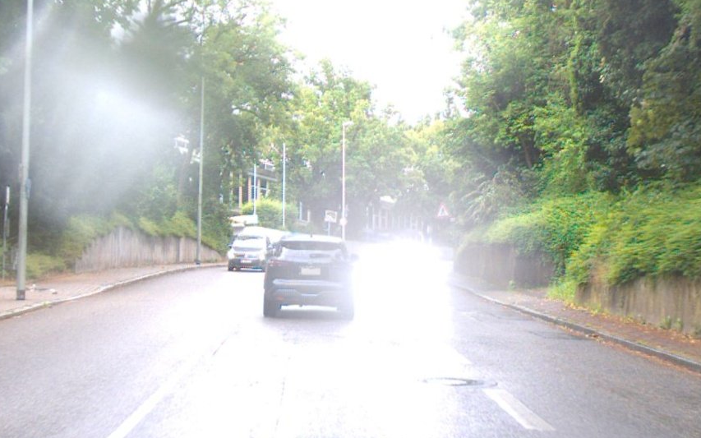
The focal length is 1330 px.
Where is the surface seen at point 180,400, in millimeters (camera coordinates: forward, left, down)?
(12790, 1641, 1671)

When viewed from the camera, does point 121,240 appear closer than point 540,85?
No

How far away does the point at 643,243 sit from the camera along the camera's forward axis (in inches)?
977

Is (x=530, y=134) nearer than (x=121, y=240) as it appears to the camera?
Yes

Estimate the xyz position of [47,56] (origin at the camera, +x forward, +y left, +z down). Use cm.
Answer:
(3765, 859, -440)

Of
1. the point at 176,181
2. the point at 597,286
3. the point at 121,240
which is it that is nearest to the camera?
the point at 597,286

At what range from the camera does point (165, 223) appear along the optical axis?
66252 millimetres

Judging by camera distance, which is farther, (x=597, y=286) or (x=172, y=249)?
(x=172, y=249)

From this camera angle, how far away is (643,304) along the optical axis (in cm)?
2579

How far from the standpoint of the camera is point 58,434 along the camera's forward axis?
10.7m

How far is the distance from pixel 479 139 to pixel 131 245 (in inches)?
664

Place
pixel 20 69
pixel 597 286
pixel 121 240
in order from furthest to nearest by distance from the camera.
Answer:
pixel 121 240 > pixel 20 69 > pixel 597 286

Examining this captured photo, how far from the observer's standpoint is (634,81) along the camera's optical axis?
2820cm

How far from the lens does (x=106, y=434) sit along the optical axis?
10659 millimetres

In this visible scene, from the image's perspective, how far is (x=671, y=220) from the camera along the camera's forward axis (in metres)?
23.4

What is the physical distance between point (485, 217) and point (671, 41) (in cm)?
2419

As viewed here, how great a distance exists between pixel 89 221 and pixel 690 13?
3192 centimetres

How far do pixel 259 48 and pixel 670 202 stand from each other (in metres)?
47.8

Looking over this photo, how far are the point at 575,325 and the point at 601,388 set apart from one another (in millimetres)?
11436

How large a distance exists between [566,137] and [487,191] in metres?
5.18

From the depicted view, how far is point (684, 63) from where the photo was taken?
2459 centimetres

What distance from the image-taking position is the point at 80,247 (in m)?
45.9

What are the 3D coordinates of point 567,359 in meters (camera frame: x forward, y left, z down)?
(18.42, -3.01, 1.86)
